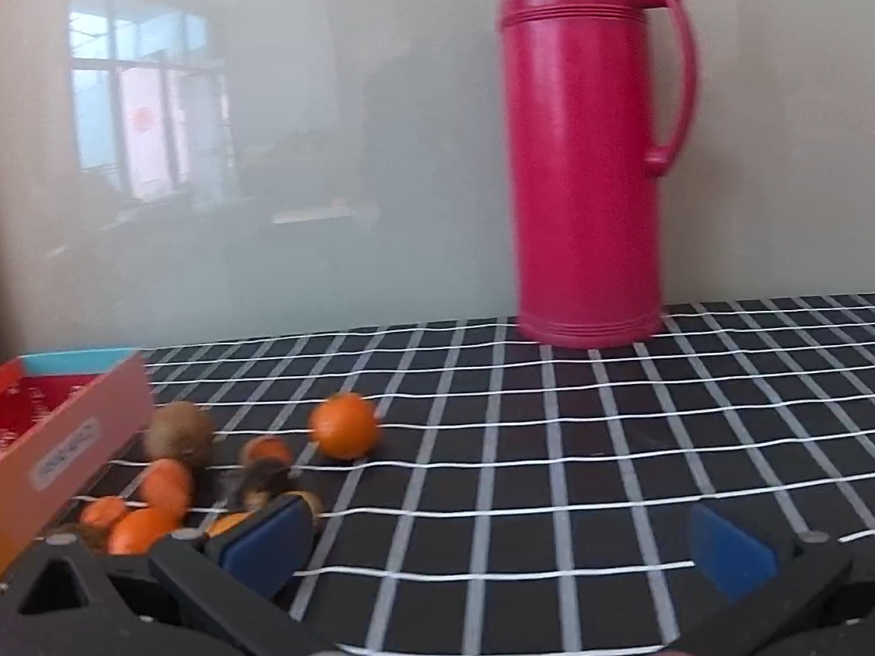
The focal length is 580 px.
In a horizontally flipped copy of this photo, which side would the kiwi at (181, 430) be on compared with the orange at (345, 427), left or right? Right
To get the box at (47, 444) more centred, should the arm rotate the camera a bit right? No
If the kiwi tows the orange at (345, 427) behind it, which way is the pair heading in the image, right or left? Left
